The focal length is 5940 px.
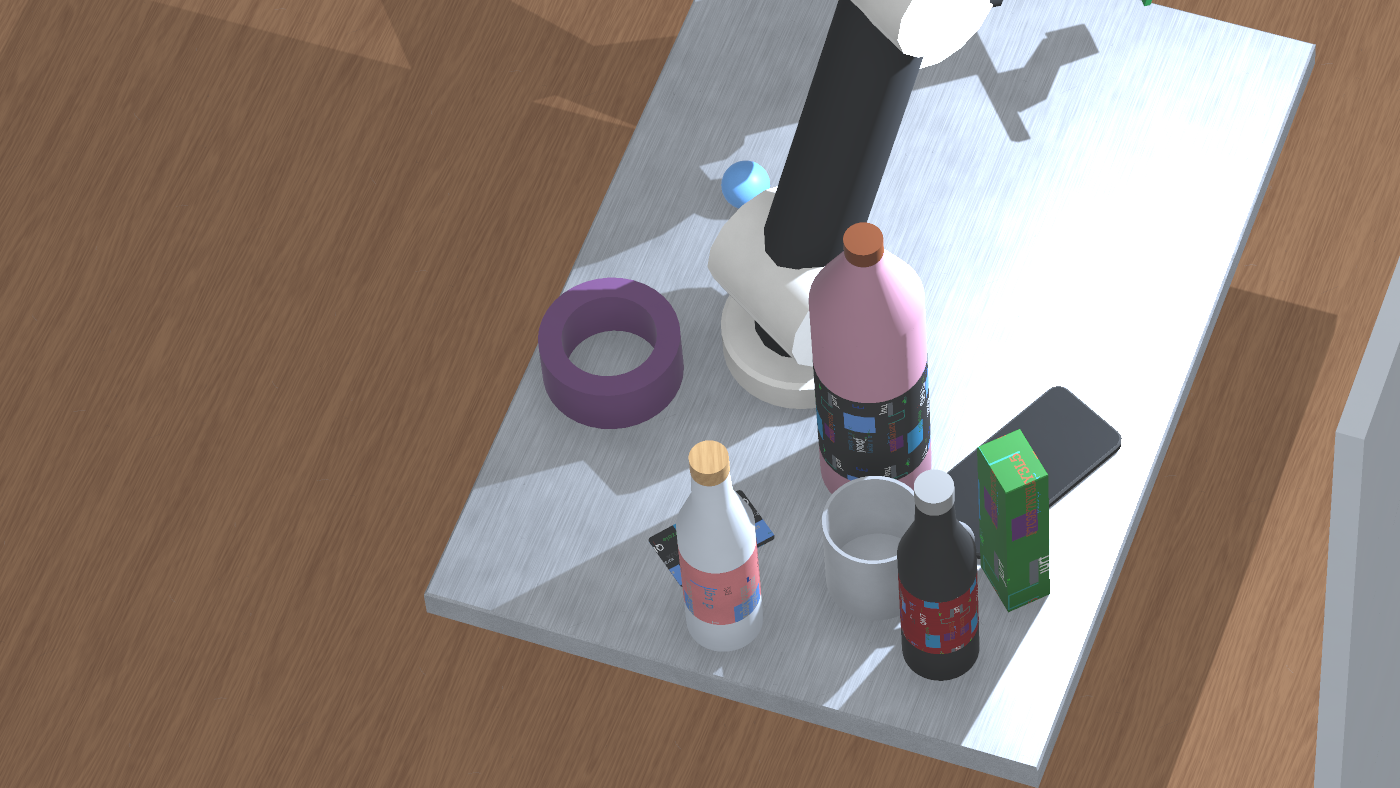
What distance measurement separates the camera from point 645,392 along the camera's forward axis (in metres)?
4.694

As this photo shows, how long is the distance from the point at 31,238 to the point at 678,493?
52.50 inches

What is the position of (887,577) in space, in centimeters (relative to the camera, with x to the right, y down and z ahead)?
(14.4, 14.1, 456.1)

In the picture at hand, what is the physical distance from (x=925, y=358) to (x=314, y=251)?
1378 millimetres

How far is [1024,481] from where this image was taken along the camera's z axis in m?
4.471

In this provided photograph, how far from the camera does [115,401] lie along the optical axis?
225.26 inches

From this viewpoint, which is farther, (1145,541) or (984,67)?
(1145,541)

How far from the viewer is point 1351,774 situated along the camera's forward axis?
441.4 centimetres

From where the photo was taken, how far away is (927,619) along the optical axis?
4505mm

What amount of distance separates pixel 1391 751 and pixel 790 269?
23.62 inches

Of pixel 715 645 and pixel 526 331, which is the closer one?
pixel 715 645

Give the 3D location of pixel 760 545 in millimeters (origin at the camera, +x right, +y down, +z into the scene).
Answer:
(47, 119, 4655)

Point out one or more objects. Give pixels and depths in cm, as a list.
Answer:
- mug [867,544]: 464.6 cm
- bottle [938,584]: 446.2 cm

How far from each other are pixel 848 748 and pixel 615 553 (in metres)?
0.853

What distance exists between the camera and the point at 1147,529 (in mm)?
5576

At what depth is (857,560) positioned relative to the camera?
4.545m

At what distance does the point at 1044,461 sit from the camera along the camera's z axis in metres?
4.675

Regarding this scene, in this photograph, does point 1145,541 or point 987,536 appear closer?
point 987,536
